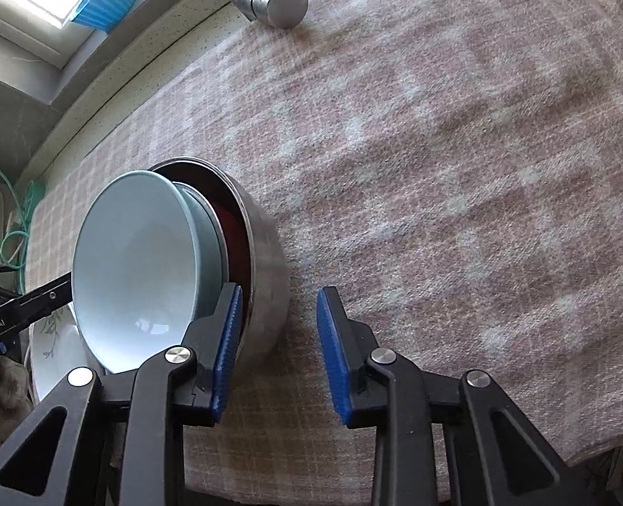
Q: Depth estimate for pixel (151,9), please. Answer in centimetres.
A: 32.4
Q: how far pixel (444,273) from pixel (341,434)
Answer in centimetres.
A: 11.4
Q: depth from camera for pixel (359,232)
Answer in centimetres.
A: 19.4
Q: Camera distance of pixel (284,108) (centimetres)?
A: 23.0
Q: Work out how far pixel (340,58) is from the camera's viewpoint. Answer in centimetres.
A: 21.6
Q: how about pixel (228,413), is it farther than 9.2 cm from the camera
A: Yep.
